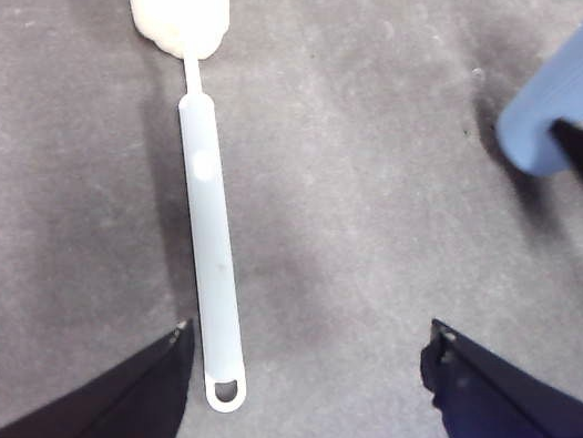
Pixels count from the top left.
the depth at pixel (x=351, y=364)? [m] No need to be exact. Return JSON.
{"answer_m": 0.27}
How far away from the viewer does the brush at (x=213, y=258) sit? [m] No need to be exact. Return JSON.
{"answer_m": 0.25}
For this image, is the camera closer to pixel (x=381, y=313) or not, when compared with pixel (x=458, y=172)? Return JSON.
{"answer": true}
Camera-to-pixel (x=489, y=250) range? [m] No need to be exact. Return JSON.
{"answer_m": 0.33}
Determine whether pixel (x=183, y=89) or pixel (x=255, y=335) is closer to the camera. Return JSON.
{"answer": "pixel (x=255, y=335)"}
What's the camera depth reading for pixel (x=405, y=233)? [m] No need to be exact. Return JSON.
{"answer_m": 0.31}
Based on this photo, what's the distance between pixel (x=183, y=89) and the brush at (x=213, y=258)? [m] No need to be exact. Return JSON.
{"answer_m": 0.11}
